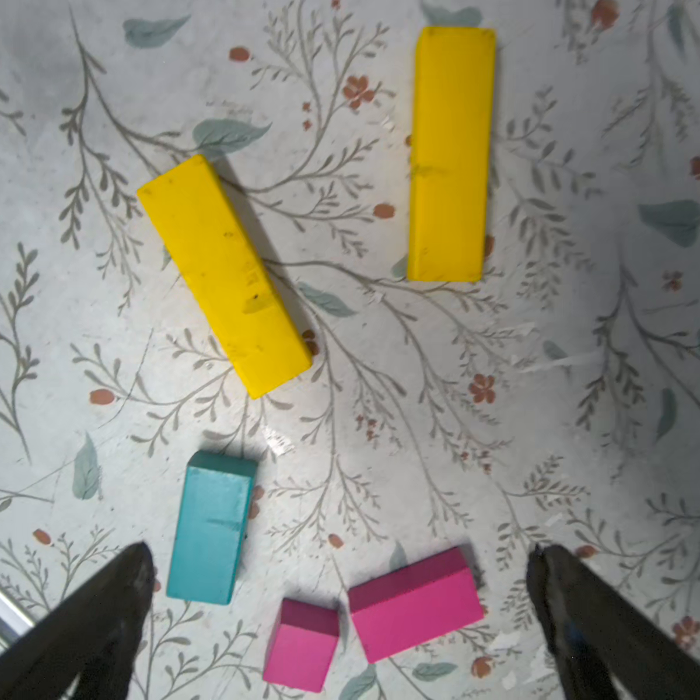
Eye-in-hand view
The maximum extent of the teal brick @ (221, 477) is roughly 2.5 in.
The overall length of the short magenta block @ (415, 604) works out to 2.4 in.
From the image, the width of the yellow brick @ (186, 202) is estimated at 1.2 in.
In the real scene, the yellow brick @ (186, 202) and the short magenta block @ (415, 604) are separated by 7.7 in, point to point.
